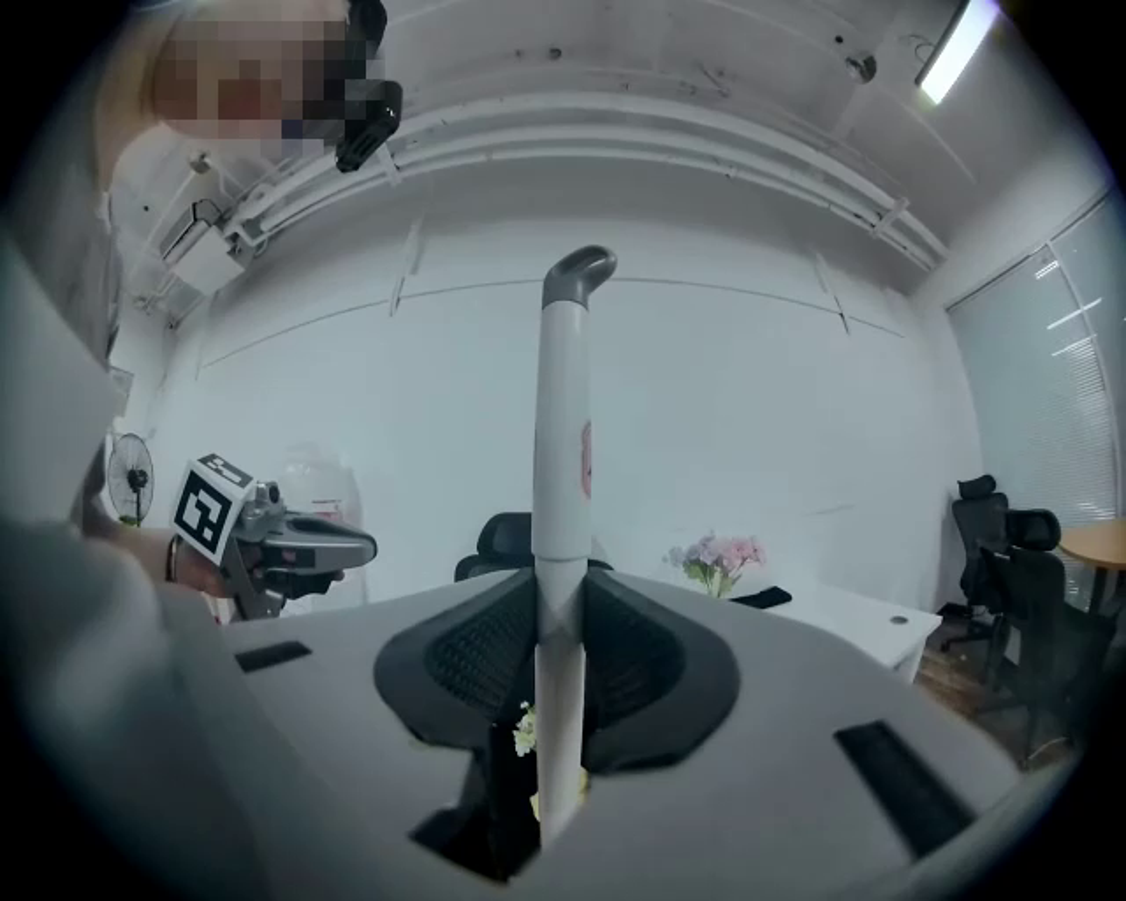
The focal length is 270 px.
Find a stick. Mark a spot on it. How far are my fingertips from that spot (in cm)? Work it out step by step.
Where the fingertips would meet: pixel (549, 570), depth ≈ 10.7 cm
Stick: pixel (558, 493), depth ≈ 9.8 cm
Ahead = object depth - fingertip depth = 9.8 - 10.7 = -0.9 cm
Right of the fingertips ≈ 0.4 cm
Down from the fingertips ≈ -3.5 cm
Total distance = sqrt(ahead^2 + right^2 + down^2) = sqrt((-0.9)^2 + 0.4^2 + (-3.5)^2) = 3.6 cm
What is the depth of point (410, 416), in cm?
99.1
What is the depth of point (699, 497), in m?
0.914
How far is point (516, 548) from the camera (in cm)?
82.7
